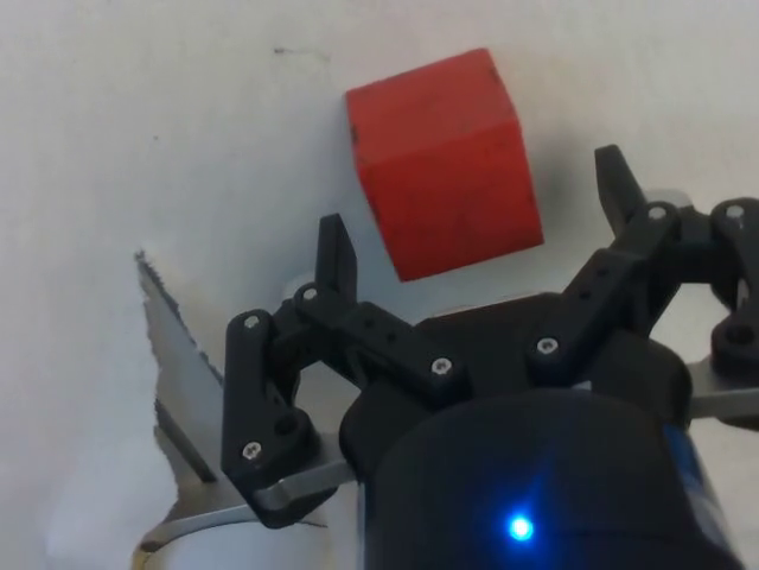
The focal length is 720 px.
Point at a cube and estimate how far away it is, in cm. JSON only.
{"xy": [444, 162], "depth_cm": 20.8}
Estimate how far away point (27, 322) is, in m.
0.30
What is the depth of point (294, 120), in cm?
25.1
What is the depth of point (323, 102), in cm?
24.7
